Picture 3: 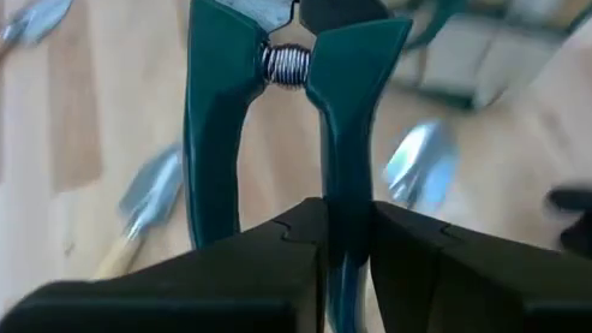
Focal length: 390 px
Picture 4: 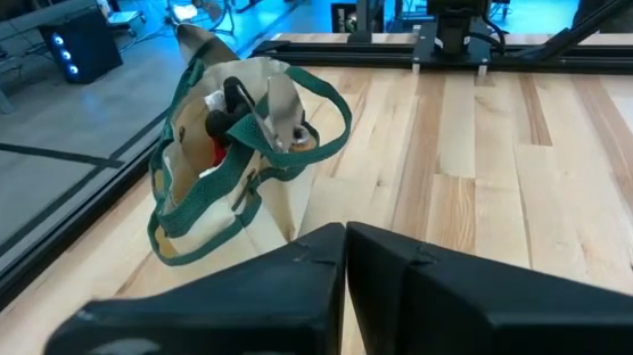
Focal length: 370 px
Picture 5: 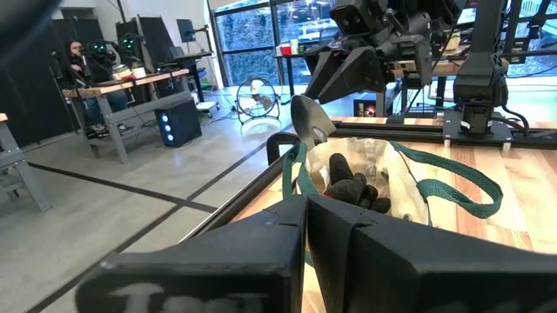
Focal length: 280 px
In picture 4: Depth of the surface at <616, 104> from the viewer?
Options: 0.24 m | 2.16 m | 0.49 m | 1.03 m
0.49 m
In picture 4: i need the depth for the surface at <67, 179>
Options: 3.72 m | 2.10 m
2.10 m
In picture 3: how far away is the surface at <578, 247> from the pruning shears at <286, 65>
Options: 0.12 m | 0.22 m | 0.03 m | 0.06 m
0.22 m
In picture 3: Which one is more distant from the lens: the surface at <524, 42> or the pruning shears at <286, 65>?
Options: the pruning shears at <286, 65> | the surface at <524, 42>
the surface at <524, 42>
